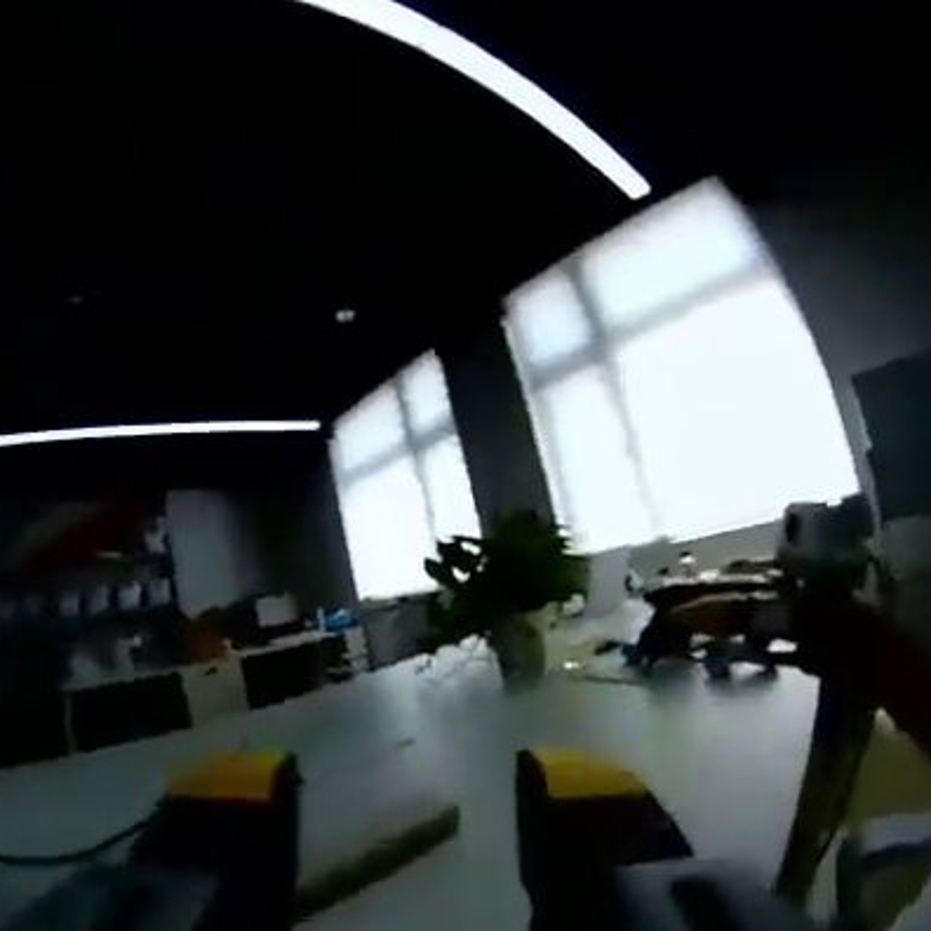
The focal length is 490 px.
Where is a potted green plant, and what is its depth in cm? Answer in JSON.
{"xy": [499, 579], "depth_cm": 112.0}
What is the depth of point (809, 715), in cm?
38.9
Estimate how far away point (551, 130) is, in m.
1.40
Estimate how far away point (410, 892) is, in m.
0.33
